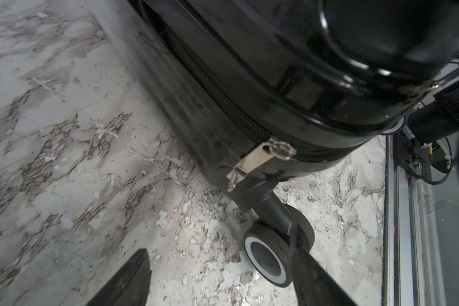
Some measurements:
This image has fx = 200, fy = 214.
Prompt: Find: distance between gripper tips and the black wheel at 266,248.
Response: About 9.5 cm straight-line.

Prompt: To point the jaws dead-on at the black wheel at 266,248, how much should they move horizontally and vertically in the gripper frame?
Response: You'd move 4.4 cm to the right and 6.6 cm down.

